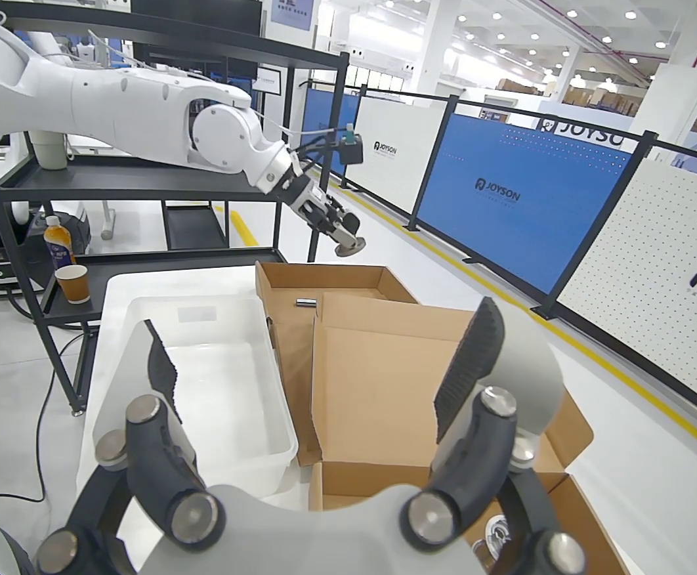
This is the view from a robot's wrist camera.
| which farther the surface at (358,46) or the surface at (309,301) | the surface at (358,46) |
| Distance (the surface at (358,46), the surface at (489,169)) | 403cm |
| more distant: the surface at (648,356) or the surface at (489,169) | the surface at (489,169) |
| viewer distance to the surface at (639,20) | 355cm |
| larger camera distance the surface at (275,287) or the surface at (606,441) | the surface at (606,441) |
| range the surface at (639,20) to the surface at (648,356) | 453cm |
